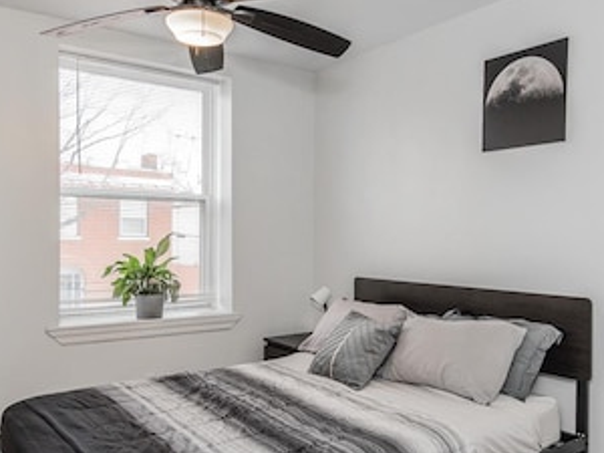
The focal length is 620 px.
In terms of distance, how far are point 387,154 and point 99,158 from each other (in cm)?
180

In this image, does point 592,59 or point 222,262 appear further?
point 222,262

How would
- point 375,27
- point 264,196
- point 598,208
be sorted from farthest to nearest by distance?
point 264,196 → point 375,27 → point 598,208

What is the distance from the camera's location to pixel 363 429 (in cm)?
228

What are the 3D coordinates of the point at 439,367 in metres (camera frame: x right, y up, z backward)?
(0.64, -0.65, -2.80)

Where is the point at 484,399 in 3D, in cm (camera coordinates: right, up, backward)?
(80, -76, -263)

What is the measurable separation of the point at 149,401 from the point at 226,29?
1.56m

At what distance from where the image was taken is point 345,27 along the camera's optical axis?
12.4ft

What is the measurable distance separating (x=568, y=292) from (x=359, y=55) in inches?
85.8

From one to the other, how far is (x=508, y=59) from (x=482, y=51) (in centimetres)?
23

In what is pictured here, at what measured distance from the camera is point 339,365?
9.86ft

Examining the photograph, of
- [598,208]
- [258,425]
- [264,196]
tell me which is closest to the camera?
[258,425]

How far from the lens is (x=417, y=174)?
3.81 metres

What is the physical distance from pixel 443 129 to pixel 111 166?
2053mm

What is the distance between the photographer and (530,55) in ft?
10.3

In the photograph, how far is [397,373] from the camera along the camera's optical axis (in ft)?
9.71

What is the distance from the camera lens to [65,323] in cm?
376

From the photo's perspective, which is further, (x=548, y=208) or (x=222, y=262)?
(x=222, y=262)

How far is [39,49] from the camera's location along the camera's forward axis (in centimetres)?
366

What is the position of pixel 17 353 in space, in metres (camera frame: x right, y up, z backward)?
(-1.59, -0.72, -3.52)

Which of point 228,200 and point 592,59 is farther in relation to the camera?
point 228,200

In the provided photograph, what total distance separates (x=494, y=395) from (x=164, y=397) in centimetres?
146

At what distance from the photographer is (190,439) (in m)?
2.18
